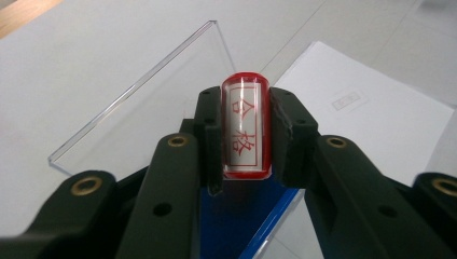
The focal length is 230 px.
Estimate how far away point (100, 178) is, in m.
0.064
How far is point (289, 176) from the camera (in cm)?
9.0
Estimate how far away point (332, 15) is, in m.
0.291
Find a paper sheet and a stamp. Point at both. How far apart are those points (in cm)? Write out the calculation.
Paper sheet: at (372, 113), depth ≈ 22.7 cm
Stamp: at (245, 126), depth ≈ 10.4 cm
Gap across the image ≈ 13.4 cm
Depth gap = 22.7 - 10.4 = 12.3 cm
Total distance = √(gap across the image² + depth gap²) = √(13.4² + 12.3²) = 18.2 cm
